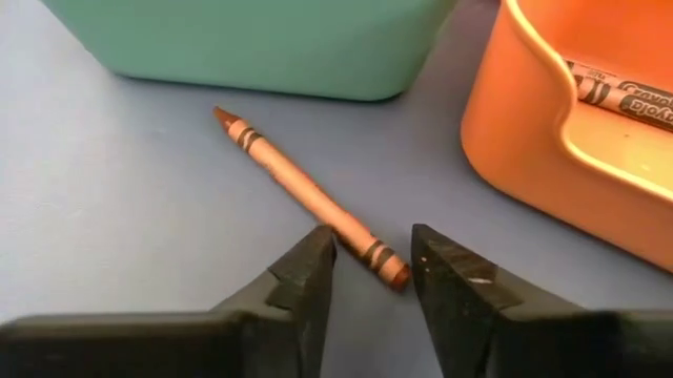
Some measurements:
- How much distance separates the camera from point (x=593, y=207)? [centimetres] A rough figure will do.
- 10 cm.
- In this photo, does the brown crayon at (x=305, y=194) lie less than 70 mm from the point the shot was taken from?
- No.
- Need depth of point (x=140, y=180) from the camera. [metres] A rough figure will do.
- 0.11 m.
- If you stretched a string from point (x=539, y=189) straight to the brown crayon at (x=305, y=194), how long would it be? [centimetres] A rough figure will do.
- 7 cm.
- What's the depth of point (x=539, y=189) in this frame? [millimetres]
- 106 mm.
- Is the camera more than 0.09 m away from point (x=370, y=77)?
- Yes.
